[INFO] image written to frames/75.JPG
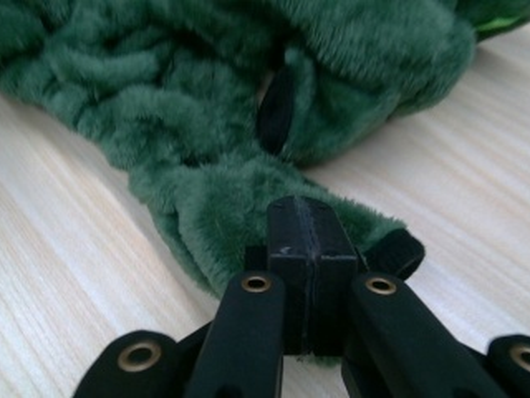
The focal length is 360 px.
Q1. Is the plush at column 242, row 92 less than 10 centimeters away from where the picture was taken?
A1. No

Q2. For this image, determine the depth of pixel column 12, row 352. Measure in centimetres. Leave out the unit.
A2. 12.4

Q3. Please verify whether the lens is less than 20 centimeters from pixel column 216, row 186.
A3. Yes

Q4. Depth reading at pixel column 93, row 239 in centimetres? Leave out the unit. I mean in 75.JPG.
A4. 14.4

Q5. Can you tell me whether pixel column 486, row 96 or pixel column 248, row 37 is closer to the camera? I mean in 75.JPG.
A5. pixel column 248, row 37

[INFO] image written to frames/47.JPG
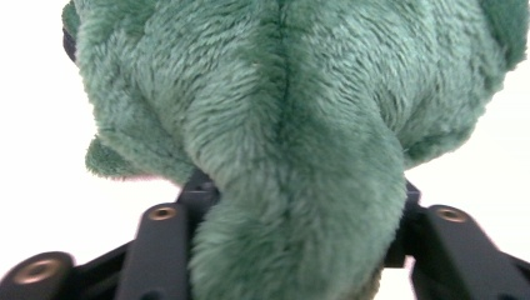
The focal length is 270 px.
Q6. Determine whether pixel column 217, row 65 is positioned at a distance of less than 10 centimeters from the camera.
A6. Yes

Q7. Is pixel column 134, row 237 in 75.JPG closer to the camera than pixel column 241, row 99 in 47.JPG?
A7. No

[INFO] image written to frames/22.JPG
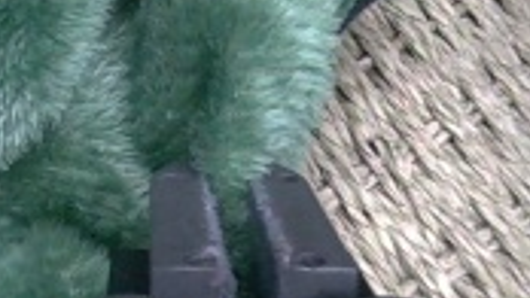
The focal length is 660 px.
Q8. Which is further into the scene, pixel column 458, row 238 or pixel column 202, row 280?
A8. pixel column 458, row 238

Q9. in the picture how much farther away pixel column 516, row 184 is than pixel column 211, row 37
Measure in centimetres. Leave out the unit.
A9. 4.1

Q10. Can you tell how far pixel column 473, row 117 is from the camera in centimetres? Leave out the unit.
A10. 15.8

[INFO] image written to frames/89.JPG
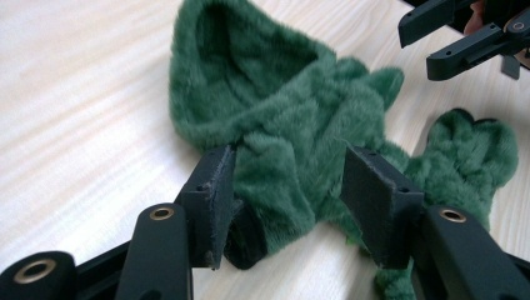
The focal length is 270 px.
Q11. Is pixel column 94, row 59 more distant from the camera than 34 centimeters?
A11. No

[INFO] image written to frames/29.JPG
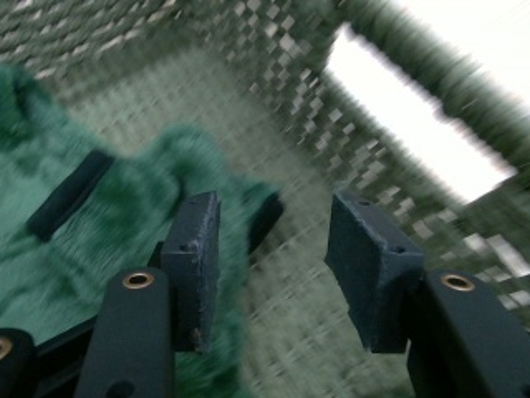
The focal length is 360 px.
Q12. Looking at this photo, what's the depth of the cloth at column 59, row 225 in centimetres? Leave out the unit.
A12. 17.6

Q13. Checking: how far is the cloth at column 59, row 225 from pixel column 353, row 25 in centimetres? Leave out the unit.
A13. 16.3

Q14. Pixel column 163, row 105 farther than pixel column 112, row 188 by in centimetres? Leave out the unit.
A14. 4.9

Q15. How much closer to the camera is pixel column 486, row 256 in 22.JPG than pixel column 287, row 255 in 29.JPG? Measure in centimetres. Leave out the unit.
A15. 4.8

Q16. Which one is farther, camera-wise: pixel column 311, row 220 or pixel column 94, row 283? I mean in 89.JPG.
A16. pixel column 311, row 220

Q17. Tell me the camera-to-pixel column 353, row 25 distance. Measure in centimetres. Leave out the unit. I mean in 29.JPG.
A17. 12.9

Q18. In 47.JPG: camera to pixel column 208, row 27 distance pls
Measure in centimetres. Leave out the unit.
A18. 7.3

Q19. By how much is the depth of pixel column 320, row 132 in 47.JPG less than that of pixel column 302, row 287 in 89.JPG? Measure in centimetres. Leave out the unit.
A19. 9.7

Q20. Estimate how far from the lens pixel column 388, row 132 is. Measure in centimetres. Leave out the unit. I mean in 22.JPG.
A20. 15.3

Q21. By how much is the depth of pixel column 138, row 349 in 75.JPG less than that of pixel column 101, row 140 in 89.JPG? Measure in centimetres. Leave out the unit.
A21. 12.5

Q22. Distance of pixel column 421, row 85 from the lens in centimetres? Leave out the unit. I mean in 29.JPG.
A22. 11.8

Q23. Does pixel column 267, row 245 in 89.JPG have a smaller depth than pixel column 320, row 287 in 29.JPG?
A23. Yes

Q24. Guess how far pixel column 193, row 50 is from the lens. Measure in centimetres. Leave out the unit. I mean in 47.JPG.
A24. 7.3

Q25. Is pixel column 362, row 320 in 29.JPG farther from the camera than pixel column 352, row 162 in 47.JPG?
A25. Yes

